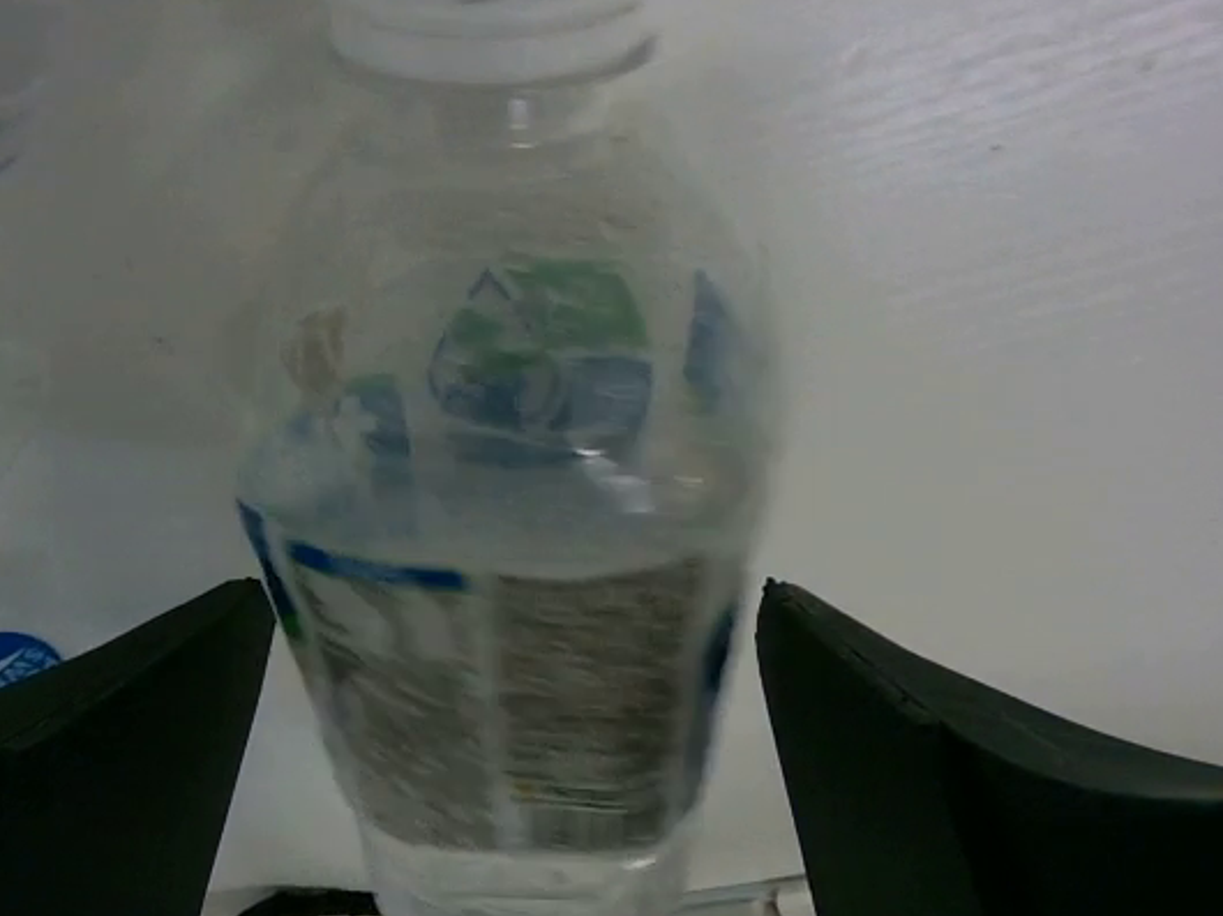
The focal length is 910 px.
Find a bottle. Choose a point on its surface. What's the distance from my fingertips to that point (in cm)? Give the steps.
Where the fingertips would meet: at (503, 598), depth ≈ 14.9 cm
Bottle: at (497, 298), depth ≈ 13.7 cm
Ahead = object depth - fingertip depth = 13.7 - 14.9 = -1.2 cm
Right of the fingertips ≈ 0.0 cm
Down from the fingertips ≈ -4.7 cm
Total distance = √(ahead² + right² + down²) = √((-1.2)² + 0.0² + (-4.7)²) = 4.9 cm
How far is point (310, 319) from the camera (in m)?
0.145
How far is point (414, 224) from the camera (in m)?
0.136
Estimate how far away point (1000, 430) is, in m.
0.168
